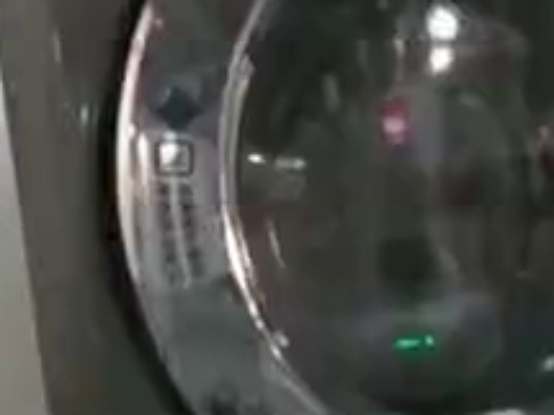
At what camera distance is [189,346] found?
0.55 meters

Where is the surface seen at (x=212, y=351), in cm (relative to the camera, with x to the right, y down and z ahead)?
(-4.2, 9.5, 55.1)

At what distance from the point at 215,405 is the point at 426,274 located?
0.595 feet

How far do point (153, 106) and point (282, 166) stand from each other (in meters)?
0.10

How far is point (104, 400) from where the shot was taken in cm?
57.8

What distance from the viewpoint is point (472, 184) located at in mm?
622

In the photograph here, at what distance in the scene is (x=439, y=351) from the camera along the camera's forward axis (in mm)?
613

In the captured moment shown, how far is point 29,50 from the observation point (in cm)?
61.4

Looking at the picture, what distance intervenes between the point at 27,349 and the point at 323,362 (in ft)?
2.54

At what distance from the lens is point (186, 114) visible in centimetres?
55.5

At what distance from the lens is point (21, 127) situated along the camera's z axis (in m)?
0.62

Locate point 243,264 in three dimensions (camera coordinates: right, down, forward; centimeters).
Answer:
(-2.2, 3.8, 56.3)

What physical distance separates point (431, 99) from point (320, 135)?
0.09 meters

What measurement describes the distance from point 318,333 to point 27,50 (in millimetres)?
282

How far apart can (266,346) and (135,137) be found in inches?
6.20

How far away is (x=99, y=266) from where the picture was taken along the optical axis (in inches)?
22.80

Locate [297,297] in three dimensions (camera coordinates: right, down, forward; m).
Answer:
(0.015, 0.064, 0.594)

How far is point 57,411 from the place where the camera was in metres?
0.59
